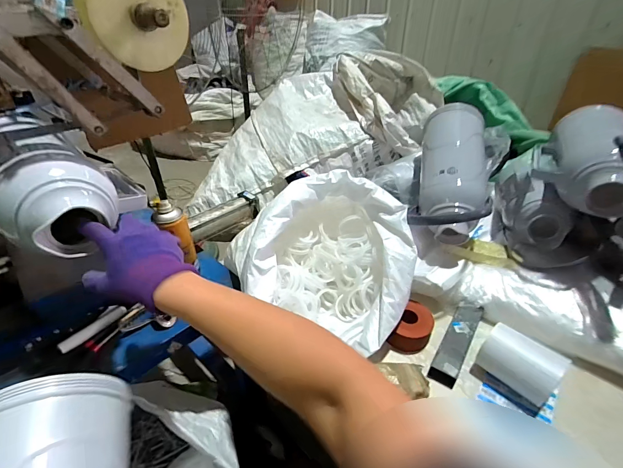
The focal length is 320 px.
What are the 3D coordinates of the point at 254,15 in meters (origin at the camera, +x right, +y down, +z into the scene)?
(-0.272, -1.051, 1.548)

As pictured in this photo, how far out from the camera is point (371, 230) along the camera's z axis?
2.251ft

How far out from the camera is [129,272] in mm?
366

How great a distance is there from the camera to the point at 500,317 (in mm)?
663

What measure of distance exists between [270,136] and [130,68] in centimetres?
55.3

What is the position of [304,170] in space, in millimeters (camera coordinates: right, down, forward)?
(-21, -192, 973)

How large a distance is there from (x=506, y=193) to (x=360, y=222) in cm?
46.8

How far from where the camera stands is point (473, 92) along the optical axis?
5.407 feet

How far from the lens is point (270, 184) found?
0.969m

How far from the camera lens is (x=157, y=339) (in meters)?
0.584

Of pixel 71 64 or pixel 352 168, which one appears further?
pixel 352 168

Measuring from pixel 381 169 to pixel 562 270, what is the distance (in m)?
0.472

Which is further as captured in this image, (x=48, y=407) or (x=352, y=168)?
(x=352, y=168)

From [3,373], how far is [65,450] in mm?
291

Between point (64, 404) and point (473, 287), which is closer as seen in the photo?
point (64, 404)

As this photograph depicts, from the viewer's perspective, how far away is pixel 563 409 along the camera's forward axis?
537 millimetres

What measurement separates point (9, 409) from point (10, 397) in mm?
12

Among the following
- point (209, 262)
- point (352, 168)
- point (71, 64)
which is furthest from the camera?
point (352, 168)

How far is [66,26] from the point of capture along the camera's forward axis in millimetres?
372

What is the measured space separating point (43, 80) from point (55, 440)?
0.412 meters

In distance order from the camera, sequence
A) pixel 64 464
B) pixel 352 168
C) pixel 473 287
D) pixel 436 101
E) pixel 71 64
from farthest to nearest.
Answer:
pixel 436 101, pixel 352 168, pixel 473 287, pixel 71 64, pixel 64 464

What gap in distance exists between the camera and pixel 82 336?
0.566 m

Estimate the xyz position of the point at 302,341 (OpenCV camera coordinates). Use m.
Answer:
(-0.008, 0.104, 0.312)
